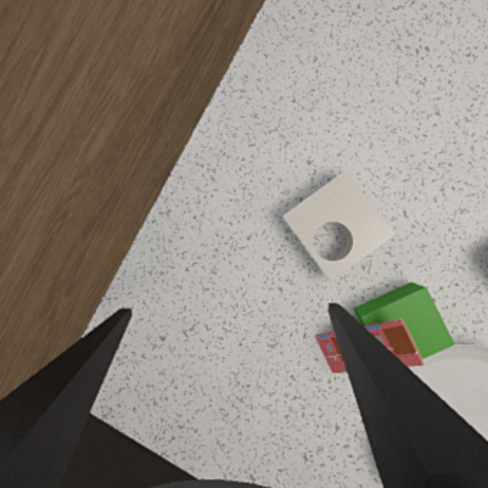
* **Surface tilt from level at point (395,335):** 34°
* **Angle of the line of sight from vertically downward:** 6°
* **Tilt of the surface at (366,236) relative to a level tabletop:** 0°
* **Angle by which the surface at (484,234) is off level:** 0°
